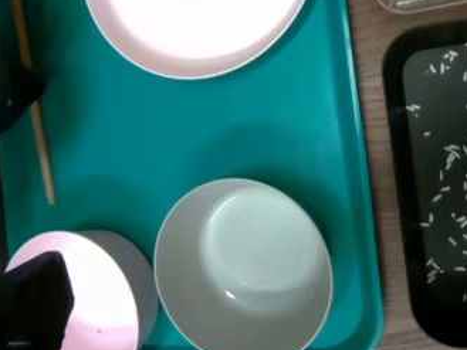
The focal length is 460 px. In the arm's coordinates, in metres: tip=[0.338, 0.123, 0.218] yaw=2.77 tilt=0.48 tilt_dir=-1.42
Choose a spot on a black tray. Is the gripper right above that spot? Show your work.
Black tray: pixel (464, 323)
Spot straight below the gripper: (374, 155)
Offset right in the image ≈ 0.059 m
Offset up in the image ≈ -0.108 m
Image right, in the arm's axes = (cos(yaw), sin(yaw)) = (cos(2.77), sin(2.77)) = (-0.932, 0.363)
Image up, in the arm's axes = (-sin(yaw), cos(yaw)) = (-0.363, -0.932)
Move = offset right × image right + offset up × image up = 0.059 × (-0.932, 0.363) + (-0.108) × (-0.363, -0.932) = (-0.016, 0.122) m
Goal = tip + move = (0.338, 0.123) + (-0.016, 0.122) = (0.322, 0.245) m
Distance to move = √((-0.016)² + 0.122²) = 0.123 m
Lined up (within 0.02 m)? 0.123 ≥ 0.02, so no
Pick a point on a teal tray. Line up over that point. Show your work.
Teal tray: pixel (152, 133)
Spot straight below the gripper: (374, 155)
Offset right in the image ≈ -0.171 m
Offset up in the image ≈ 0.011 m
Image right, in the arm's axes = (cos(yaw), sin(yaw)) = (cos(2.77), sin(2.77)) = (-0.932, 0.363)
Image up, in the arm's axes = (-sin(yaw), cos(yaw)) = (-0.363, -0.932)
Move = offset right × image right + offset up × image up = -0.171 × (-0.932, 0.363) + 0.011 × (-0.363, -0.932) = (0.155, -0.072) m
Goal = tip + move = (0.338, 0.123) + (0.155, -0.072) = (0.493, 0.051) m
Distance to move = √(0.155² + (-0.072)²) = 0.171 m
Lined up before the move (within 0.02 m)? 0.171 ≥ 0.02, so no
